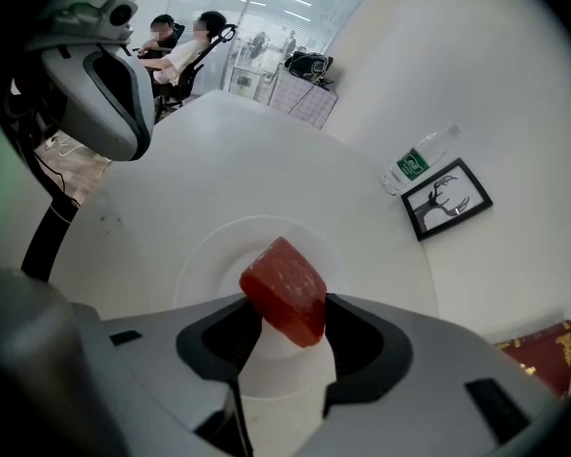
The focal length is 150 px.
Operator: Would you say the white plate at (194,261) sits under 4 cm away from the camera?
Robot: no
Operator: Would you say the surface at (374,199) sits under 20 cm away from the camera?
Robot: no
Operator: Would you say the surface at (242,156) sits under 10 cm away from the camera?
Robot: no
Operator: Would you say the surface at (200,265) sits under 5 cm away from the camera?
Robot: no
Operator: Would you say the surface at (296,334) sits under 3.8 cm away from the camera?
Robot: no
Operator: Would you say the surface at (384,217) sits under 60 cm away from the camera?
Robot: yes
